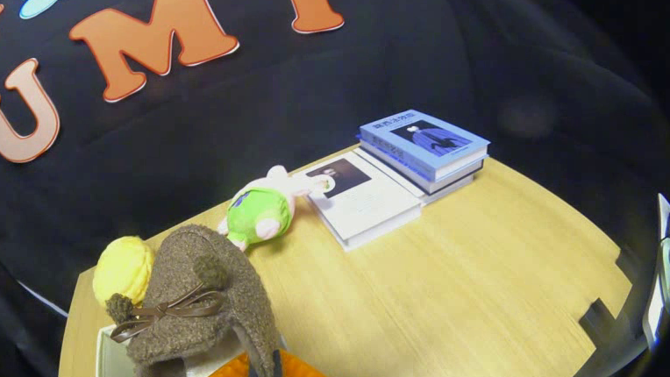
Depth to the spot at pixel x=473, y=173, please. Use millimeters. I'd say 560 mm.
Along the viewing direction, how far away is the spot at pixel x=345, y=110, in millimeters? It's about 839 mm away.
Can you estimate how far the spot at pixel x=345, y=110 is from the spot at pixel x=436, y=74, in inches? 15.2 in or so.
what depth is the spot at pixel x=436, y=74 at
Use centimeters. Looks like 89.2 cm.
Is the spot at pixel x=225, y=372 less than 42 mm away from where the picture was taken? no
